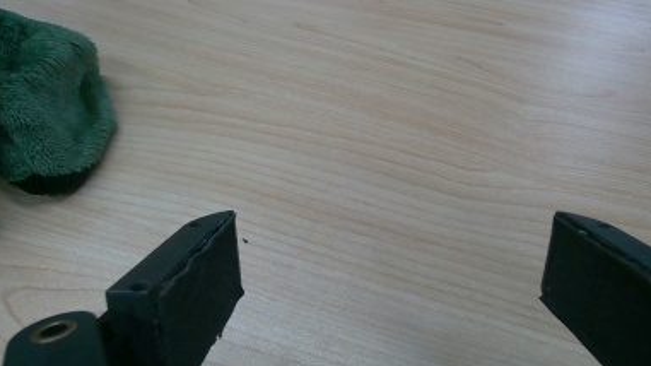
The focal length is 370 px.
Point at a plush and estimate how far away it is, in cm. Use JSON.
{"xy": [48, 103], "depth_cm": 16.0}
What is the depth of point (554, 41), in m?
0.259
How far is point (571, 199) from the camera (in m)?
0.174
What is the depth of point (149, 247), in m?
0.152
